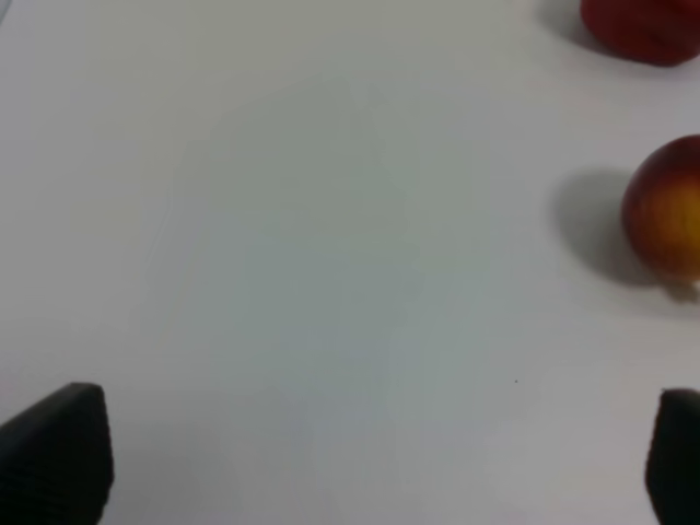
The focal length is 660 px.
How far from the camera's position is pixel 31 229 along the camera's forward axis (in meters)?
0.406

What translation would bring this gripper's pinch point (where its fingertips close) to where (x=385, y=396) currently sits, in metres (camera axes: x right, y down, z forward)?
(0.012, 0.039, 0.228)

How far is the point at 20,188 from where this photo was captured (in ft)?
1.383

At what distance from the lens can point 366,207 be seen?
1.372 ft

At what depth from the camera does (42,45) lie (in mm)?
488

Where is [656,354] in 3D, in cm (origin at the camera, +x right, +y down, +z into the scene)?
(16.5, 4.8, 36.6)

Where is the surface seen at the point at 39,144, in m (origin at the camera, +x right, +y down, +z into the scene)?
(-0.208, -0.080, 0.440)

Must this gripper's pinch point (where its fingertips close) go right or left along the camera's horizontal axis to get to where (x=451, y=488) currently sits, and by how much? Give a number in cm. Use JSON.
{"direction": "right", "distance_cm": 4.3}

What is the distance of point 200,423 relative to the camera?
1.127ft

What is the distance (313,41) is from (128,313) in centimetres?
24.9

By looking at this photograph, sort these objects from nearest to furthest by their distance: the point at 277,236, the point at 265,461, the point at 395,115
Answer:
the point at 265,461
the point at 277,236
the point at 395,115

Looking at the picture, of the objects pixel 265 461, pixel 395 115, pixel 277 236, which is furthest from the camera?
pixel 395 115

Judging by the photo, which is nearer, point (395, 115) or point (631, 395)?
point (631, 395)

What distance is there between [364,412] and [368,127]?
7.96 inches

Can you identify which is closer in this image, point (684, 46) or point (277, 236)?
point (277, 236)

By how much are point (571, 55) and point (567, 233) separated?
16.2cm

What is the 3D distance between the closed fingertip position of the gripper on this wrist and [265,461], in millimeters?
226

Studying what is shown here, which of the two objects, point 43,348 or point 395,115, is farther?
point 395,115

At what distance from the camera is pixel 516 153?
0.442m

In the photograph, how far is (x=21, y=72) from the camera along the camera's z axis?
473 mm

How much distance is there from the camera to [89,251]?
0.398 meters

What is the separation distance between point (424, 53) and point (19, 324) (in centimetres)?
32.8

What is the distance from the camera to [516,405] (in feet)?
1.150

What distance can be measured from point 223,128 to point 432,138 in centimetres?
14.2

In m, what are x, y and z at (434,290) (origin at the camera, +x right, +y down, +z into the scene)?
(0.046, 0.014, 0.387)

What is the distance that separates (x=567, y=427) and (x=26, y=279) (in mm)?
312

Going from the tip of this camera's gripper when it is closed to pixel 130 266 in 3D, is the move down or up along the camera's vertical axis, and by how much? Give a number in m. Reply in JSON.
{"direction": "up", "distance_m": 0.030}
